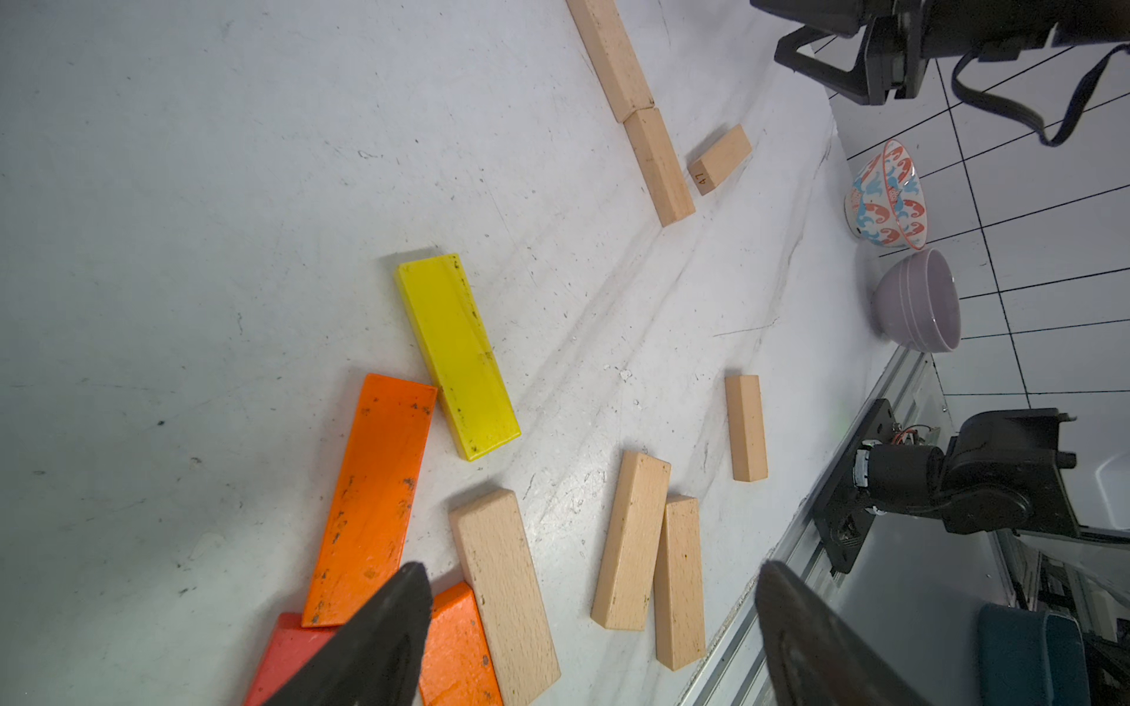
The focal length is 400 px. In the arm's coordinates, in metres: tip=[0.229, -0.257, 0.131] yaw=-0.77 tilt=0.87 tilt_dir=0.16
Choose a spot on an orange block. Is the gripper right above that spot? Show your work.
Orange block: at (373, 501)
Where the gripper would land: (450, 512)
Gap right in the image: about -0.032 m
Gap up in the image: about 0.008 m
Image right, in the arm's axes = (cos(yaw), sin(yaw)) = (cos(-0.77), sin(-0.77)) = (0.718, -0.696)
Image up, in the arm's axes = (-sin(yaw), cos(yaw)) = (0.696, 0.718)
Move = gap right * image right + gap up * image up = -0.032 * (0.718, -0.696) + 0.008 * (0.696, 0.718) = (-0.017, 0.028) m
New position = tip + move = (0.229, -0.257) + (-0.017, 0.028) = (0.212, -0.229) m
Length of the move = sqrt((-0.017)^2 + 0.028^2) = 0.033 m
Lined up (within 0.02 m)? 0.033 >= 0.02, so no
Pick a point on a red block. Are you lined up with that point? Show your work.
Red block: at (287, 655)
Where the gripper would land: (450, 512)
Gap right in the image: about -0.056 m
Gap up in the image: about -0.039 m
Image right, in the arm's axes = (cos(yaw), sin(yaw)) = (cos(-0.77), sin(-0.77)) = (0.718, -0.696)
Image up, in the arm's axes = (-sin(yaw), cos(yaw)) = (0.696, 0.718)
Move = gap right * image right + gap up * image up = -0.056 * (0.718, -0.696) + (-0.039) * (0.696, 0.718) = (-0.067, 0.011) m
New position = tip + move = (0.229, -0.257) + (-0.067, 0.011) = (0.162, -0.246) m
Length of the move = sqrt((-0.067)^2 + 0.011^2) = 0.068 m
Lined up (within 0.02 m)? 0.068 >= 0.02, so no
